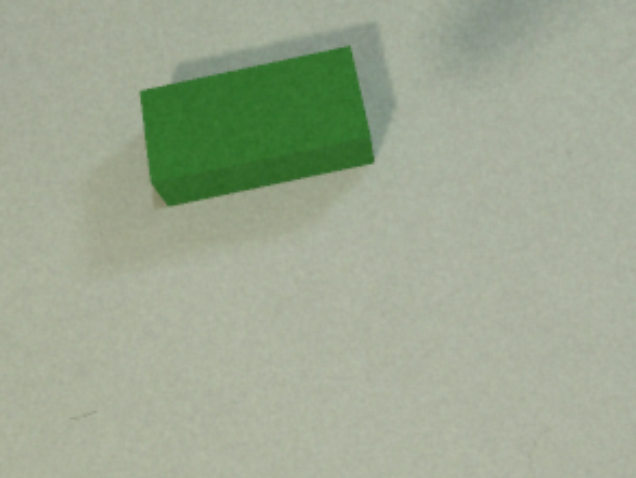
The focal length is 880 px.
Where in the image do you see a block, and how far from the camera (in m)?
[256,126], 0.255 m

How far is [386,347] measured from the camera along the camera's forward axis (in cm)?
24.6

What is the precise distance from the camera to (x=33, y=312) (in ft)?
0.862

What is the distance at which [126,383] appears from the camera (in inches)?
9.89

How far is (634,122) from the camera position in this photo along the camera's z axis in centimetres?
26.0
